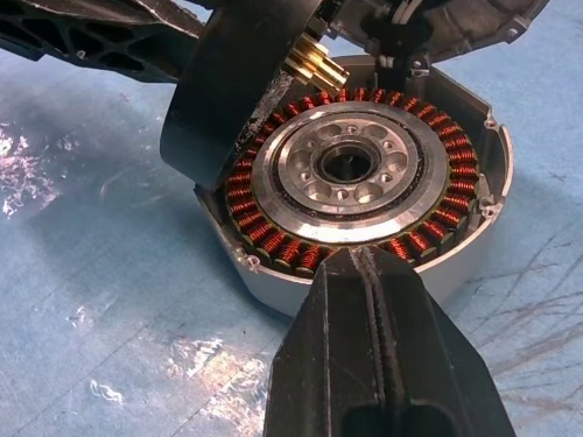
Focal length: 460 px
Query: Is pixel <103, 349> or pixel <232, 254> the nearer one?
Result: Pixel <232, 254>.
Query: which one is more distant the housing at <285, 293> or pixel <521, 315>
Result: Pixel <521, 315>.
Query: Less than 4 cm from the camera: is that where pixel <28, 19> is?
Result: No.
Query: In this photo, does pixel <225, 136> lie less than 7 cm from the point the shot was taken from?
Result: No.
